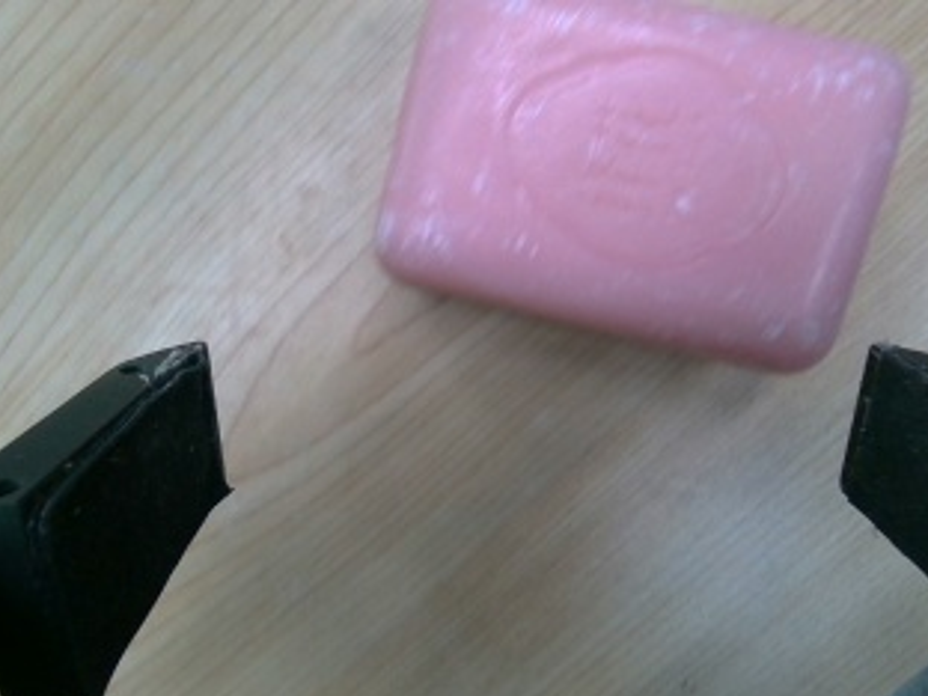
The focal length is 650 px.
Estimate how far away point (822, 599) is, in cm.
13.1
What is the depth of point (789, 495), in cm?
12.9
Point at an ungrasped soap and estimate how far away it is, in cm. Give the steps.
Pixel: (643, 171)
Edge pixels: (401, 109), (870, 220)
Size in pixels = √((870 - 401)² + (220 - 109)²) = 482 px
Real size ≈ 7.3 cm
Distance from the camera = focal length × real size / size in pixels = 650 × 7.3 / 482 = 9.8 cm
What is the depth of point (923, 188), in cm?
12.4
